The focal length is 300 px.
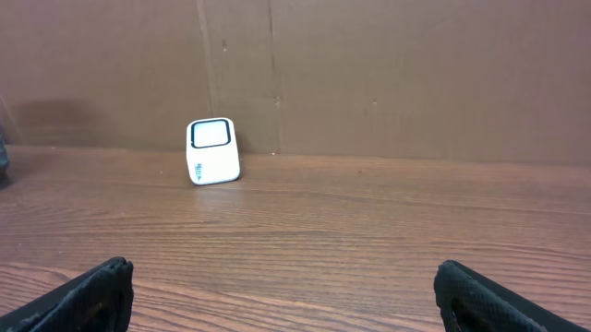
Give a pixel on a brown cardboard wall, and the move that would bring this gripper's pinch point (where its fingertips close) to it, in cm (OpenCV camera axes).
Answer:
(388, 74), offset (17.6, -20.2, 45.6)

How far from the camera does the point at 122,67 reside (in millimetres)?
663

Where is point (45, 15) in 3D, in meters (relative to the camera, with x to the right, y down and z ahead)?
(-0.541, -0.328, 0.650)

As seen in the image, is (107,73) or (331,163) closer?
(331,163)

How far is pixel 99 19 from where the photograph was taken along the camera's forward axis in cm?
62.8

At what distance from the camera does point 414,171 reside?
1.818 ft

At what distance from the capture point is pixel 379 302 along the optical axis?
0.301 meters

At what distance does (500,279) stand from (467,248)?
0.051 meters

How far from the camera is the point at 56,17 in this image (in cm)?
64.8

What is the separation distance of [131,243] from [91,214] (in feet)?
0.417

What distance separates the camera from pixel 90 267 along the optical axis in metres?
0.365

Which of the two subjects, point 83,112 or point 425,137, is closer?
point 425,137

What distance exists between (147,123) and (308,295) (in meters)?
0.587

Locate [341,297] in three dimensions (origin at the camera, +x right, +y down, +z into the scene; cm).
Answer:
(5.0, 13.7, 30.9)

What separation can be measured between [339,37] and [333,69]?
5.7 centimetres

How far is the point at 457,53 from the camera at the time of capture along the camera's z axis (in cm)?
51.2

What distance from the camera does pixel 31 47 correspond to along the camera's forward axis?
0.692 metres

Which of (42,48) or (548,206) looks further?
(42,48)
